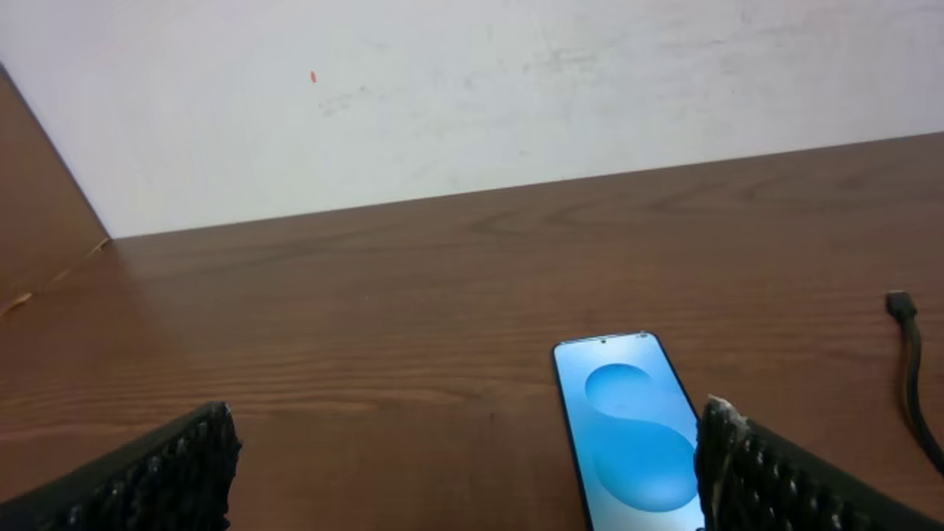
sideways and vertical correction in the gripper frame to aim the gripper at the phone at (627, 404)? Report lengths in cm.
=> 9.1 centimeters to the right, then 12.9 centimeters down.
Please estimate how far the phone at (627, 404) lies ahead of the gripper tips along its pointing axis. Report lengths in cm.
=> About 15.0 centimeters.
